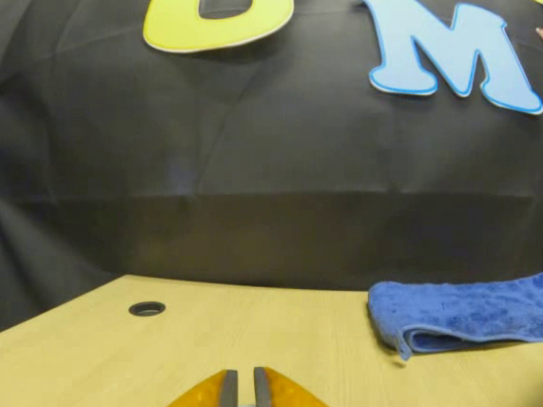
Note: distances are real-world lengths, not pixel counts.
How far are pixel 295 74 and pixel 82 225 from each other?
1.799 ft

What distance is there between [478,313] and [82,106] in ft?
2.66

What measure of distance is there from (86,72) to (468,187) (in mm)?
808

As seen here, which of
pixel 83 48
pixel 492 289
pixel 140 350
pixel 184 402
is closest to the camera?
pixel 184 402

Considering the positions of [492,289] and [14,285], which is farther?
[14,285]

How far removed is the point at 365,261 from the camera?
1.664 feet

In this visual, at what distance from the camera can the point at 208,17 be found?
0.50m

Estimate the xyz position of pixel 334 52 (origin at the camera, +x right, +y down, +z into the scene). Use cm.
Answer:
(11.8, -31.5, 49.1)

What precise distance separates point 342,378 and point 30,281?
752 mm

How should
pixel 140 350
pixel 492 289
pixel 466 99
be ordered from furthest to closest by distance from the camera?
pixel 466 99, pixel 492 289, pixel 140 350

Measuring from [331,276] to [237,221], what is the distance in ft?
0.65

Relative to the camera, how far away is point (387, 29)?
1.542 feet

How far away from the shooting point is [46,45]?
536mm

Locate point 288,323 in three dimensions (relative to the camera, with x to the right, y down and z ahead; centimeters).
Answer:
(2.5, 18.2, 38.6)

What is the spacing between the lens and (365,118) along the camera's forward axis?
492mm

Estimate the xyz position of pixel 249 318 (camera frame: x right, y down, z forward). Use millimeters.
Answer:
(-29, 181, 402)

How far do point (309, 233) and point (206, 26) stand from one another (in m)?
0.49

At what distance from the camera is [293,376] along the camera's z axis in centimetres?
25.4

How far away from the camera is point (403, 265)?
1.633 feet

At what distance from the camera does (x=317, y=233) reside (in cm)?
51.5

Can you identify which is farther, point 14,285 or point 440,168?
point 14,285

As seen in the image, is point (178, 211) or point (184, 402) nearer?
point (184, 402)

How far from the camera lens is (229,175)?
52.7 cm
